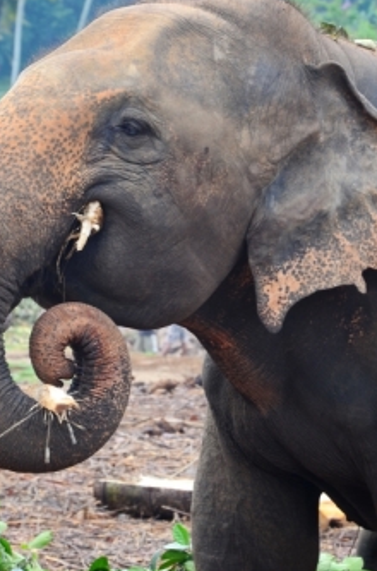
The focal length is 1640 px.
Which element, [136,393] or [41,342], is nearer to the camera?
[41,342]

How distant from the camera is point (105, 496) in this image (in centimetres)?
831

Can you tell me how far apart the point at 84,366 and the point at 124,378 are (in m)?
0.08

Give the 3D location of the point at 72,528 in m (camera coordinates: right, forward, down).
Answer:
(-0.54, 7.70, 1.14)

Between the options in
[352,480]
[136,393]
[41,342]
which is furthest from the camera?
[136,393]

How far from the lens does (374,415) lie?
3.54m

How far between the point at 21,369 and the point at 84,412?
652 inches

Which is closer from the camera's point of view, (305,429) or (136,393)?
(305,429)

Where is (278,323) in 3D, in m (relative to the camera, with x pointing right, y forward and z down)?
(0.19, 3.40, 0.08)

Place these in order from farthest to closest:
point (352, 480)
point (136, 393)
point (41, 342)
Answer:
point (136, 393)
point (352, 480)
point (41, 342)

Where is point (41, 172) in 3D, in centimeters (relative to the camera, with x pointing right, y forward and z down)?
(-29, 320, -22)

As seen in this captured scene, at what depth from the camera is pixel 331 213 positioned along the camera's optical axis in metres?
3.47

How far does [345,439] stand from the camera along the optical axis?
142 inches

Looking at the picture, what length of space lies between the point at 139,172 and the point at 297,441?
0.77m

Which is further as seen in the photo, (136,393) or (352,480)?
(136,393)

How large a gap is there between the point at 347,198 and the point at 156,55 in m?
0.50

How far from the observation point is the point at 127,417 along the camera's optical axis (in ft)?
39.0

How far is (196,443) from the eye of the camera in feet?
35.2

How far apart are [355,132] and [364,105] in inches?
2.5

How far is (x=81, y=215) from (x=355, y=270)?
59 centimetres

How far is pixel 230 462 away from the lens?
3.99m

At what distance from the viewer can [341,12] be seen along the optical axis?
58434mm

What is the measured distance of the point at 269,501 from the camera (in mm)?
3951
